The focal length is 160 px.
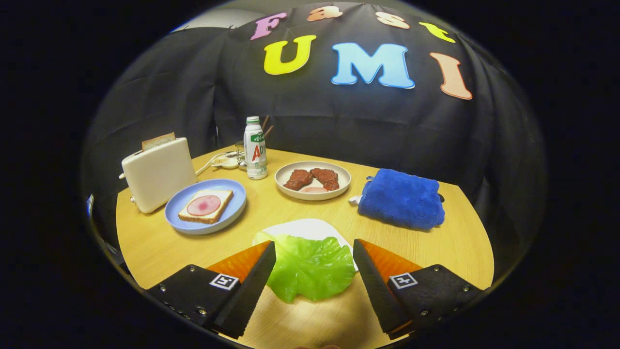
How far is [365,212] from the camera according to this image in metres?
0.298

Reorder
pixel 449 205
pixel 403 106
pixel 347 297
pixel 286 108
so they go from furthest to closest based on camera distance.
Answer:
pixel 286 108 > pixel 403 106 > pixel 449 205 > pixel 347 297

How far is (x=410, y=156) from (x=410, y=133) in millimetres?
108

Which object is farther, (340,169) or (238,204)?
(340,169)

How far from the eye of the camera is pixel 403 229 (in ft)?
0.857

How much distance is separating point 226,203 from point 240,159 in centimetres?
27.5

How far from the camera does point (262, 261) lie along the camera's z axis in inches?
4.01

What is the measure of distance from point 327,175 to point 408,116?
0.423 meters

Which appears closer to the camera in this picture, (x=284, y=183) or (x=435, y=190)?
(x=435, y=190)

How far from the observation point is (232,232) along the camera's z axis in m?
0.244

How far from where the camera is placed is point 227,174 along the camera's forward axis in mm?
482

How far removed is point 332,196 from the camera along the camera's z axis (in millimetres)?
358

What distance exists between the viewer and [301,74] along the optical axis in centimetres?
57.0

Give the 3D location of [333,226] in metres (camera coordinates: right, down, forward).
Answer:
(0.035, 0.097, 0.280)

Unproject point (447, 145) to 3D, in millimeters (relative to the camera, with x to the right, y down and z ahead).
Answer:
(539, -164, 458)

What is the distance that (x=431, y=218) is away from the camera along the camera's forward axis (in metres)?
0.236

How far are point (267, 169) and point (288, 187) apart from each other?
0.143 meters

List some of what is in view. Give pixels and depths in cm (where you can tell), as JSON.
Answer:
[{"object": "blue cloth", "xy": [401, 199], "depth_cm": 26.5}, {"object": "wooden table", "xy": [426, 242], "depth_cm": 21.9}, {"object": "white toaster", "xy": [157, 174]}, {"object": "leafy greens", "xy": [310, 265], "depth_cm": 15.2}, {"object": "bottle", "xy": [255, 147], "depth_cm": 40.6}, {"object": "blue plate", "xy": [181, 221]}]
